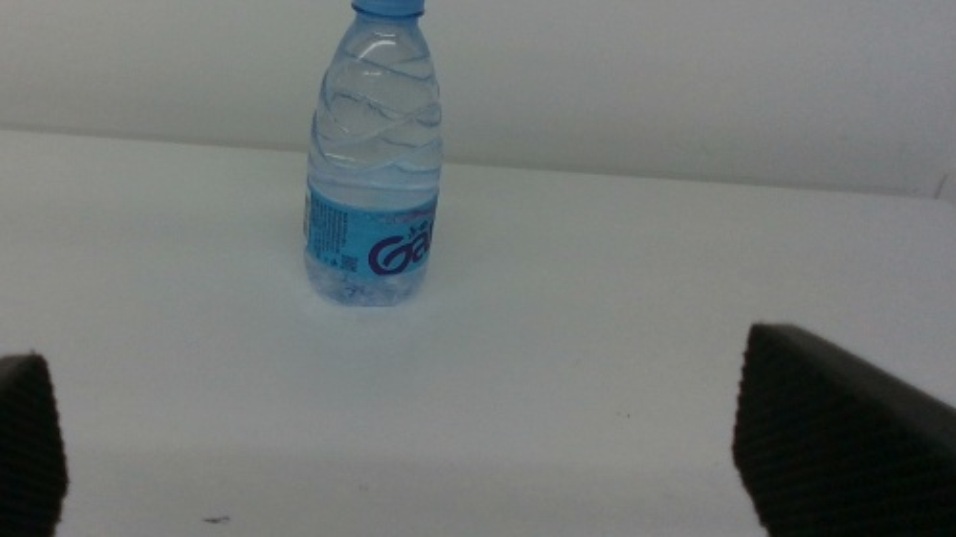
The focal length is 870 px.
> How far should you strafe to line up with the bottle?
left: 0.003 m
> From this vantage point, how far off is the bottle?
around 0.386 m
